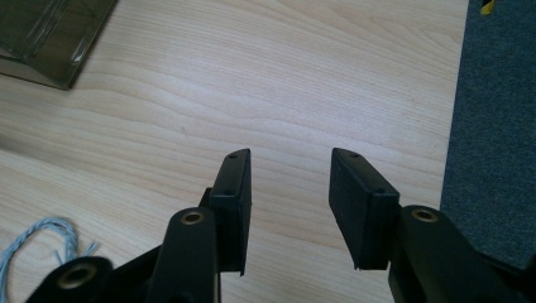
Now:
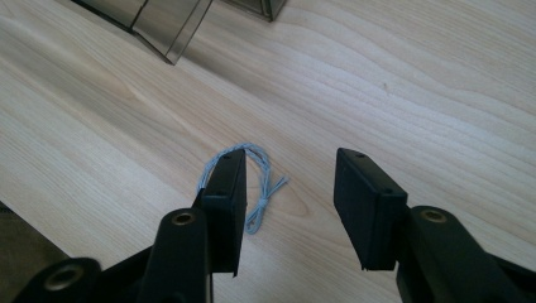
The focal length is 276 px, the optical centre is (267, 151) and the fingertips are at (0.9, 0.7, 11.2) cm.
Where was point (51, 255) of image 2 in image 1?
out of view
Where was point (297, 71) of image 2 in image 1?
[99, 132]
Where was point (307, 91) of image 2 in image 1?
[111, 150]
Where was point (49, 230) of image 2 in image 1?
out of view
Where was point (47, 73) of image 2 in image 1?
out of view
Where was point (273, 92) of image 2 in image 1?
[76, 159]
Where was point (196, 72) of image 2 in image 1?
out of view
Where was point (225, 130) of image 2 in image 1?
[27, 209]
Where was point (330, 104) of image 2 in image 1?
[134, 157]
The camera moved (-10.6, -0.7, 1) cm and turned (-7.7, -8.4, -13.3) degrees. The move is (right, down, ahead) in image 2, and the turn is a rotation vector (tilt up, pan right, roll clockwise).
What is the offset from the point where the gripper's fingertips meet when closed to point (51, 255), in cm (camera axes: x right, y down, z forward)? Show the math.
In image 1: out of view, so can't triangulate
Estimated depth ≈ 20.8 cm
Right of the camera ≈ -16.5 cm
Down from the camera ≈ 8.0 cm
From the fingertips = (right, down, depth) − fingertips = (-16.5, 8.0, 20.8) − (0.9, 0.7, 11.2) = (-17.4, 7.3, 9.6) cm
Between the fingers? no
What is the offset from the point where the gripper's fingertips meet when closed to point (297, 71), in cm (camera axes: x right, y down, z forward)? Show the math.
In image 1: (99, 132)
Lens distortion: small
Without the rotation = (99, 132) rotated by (7.7, 8.4, 13.3) degrees = (159, 65)
Disparity in x = 159 − 297 = -138 px
Pixels from centre = 159 − 267 = -108 px
Depth = (focal length × move right − pixels from centre × move ahead) / disparity = (276 × (-10.6) − (-108) × 1) / (-138) = (-2925.6 − (-108)) / (-138) = -2817.6 / (-138) = 20.4 cm
Right of the camera = (x − centre x) × depth / focal length = (297 − 267) × 20.4 / 276 = 2.2 cm
Down from the camera = (y − centre y) × depth / focal length = (71 − 151) × 20.4 / 276 = -5.9 cm
From the fingertips = (right, down, depth) − fingertips = (2.2, -5.9, 20.4) − (0.9, 0.7, 11.2) = (1.3, -6.6, 9.2) cm
Between the fingers? no
